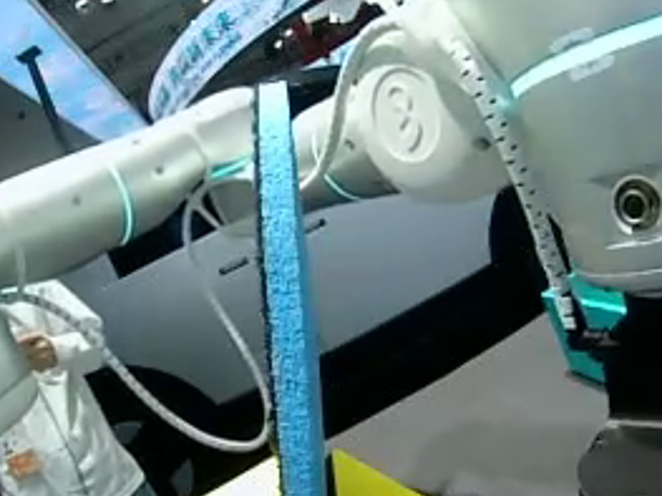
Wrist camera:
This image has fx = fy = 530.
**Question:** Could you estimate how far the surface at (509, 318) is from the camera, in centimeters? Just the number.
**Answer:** 287.1

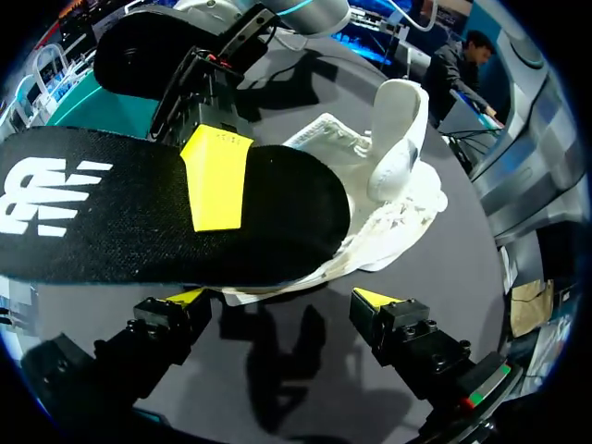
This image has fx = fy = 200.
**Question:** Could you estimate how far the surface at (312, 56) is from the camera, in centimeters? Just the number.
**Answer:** 41.5

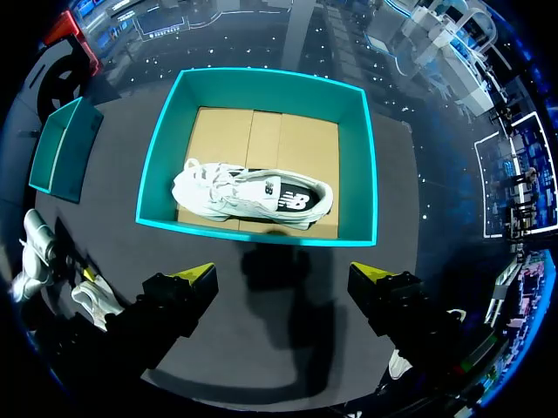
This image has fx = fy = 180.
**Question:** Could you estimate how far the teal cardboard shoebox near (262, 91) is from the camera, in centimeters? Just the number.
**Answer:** 33.7

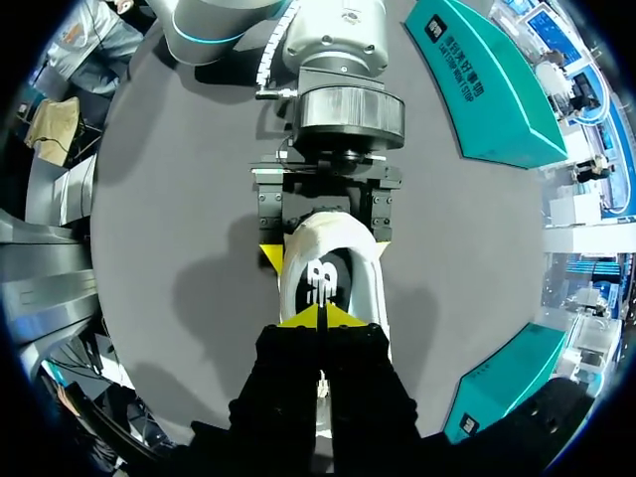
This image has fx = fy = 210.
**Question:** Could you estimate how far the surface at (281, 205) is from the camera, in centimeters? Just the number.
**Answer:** 17.1

